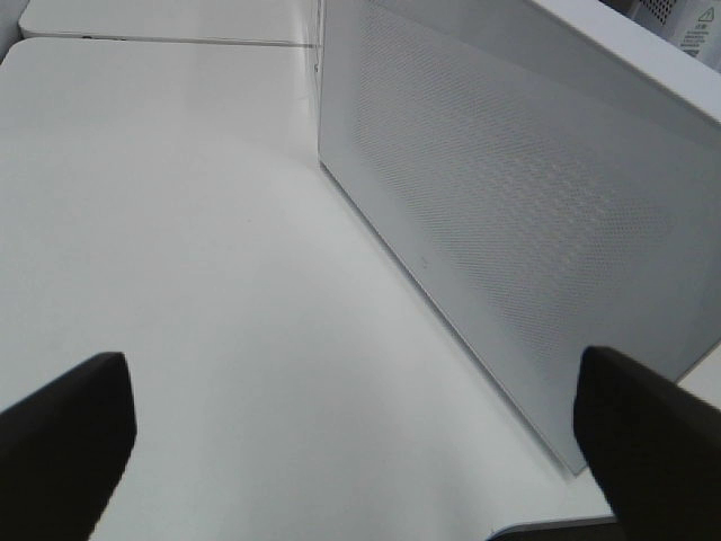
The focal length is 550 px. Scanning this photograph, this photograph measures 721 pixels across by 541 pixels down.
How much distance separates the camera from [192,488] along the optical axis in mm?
344

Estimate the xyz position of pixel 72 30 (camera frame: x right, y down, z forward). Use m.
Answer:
(-0.353, -0.266, 0.694)

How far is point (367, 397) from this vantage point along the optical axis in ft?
1.284

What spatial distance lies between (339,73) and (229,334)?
22.3 cm

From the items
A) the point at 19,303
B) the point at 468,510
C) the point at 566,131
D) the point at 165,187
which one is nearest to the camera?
the point at 566,131

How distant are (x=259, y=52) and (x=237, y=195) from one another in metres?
0.256

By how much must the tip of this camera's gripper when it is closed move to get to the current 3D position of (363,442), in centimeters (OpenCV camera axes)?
(0.3, 9.9, 24.9)

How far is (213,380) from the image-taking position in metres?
0.393

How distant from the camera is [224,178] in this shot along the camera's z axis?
533 millimetres

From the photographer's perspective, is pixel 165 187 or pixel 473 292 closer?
pixel 473 292

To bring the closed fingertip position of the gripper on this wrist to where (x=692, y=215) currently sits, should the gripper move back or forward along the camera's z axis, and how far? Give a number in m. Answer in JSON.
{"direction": "forward", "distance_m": 0.104}

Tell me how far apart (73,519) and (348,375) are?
31.1cm

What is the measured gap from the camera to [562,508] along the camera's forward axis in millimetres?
350

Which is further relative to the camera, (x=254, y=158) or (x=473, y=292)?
(x=254, y=158)

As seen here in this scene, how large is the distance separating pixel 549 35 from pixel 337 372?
0.260 metres

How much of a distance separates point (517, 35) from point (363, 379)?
0.247 m

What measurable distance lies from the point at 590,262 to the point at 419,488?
7.05 inches

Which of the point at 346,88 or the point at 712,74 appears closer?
the point at 712,74

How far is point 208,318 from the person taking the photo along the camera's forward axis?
16.82 inches

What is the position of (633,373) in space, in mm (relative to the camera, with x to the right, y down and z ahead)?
(51, 24, 104)

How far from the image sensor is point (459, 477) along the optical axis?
359mm

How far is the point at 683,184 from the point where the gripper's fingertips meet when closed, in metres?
0.175

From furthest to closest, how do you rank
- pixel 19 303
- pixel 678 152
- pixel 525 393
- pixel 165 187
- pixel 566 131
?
pixel 165 187
pixel 19 303
pixel 525 393
pixel 566 131
pixel 678 152

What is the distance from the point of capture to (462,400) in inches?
15.53

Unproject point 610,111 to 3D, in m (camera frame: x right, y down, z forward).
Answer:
(0.109, -0.058, 0.242)

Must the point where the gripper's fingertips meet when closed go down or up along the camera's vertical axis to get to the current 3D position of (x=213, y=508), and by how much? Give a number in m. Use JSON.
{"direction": "down", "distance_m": 0.126}

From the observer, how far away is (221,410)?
378 mm
